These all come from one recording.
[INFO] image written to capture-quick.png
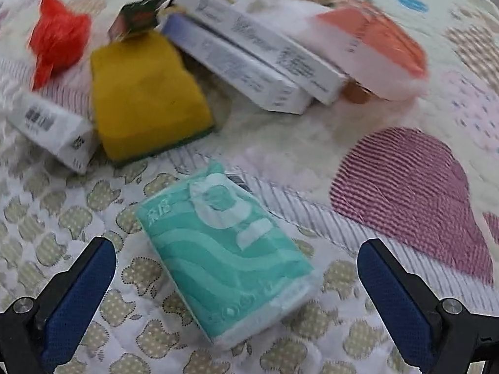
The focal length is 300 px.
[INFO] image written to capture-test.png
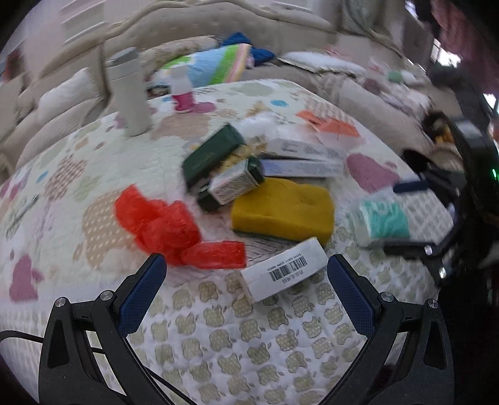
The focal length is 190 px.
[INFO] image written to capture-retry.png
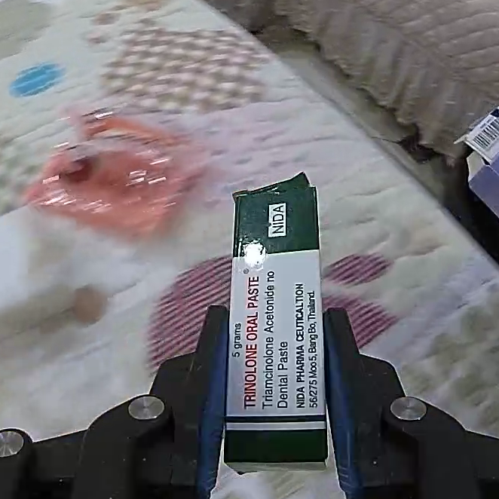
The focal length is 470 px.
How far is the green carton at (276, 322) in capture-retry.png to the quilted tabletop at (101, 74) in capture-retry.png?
28.7 centimetres

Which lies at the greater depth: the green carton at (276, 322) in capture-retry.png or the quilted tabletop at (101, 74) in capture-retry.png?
the quilted tabletop

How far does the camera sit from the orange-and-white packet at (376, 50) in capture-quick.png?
14.6 centimetres

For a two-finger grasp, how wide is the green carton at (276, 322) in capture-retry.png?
2.3 centimetres

